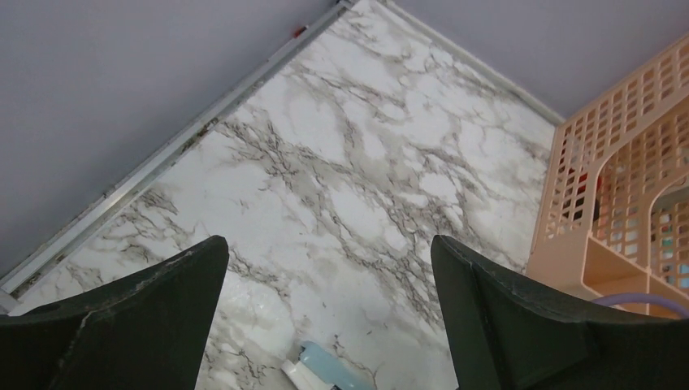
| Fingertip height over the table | 22.9 cm |
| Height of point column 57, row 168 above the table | 4.6 cm |
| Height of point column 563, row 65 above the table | 6.7 cm |
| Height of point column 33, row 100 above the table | 11.6 cm |
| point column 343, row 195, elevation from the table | 0.0 cm |
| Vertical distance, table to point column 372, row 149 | 0.0 cm |
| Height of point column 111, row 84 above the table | 9.0 cm |
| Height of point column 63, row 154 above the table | 5.5 cm |
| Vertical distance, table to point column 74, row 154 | 4.7 cm |
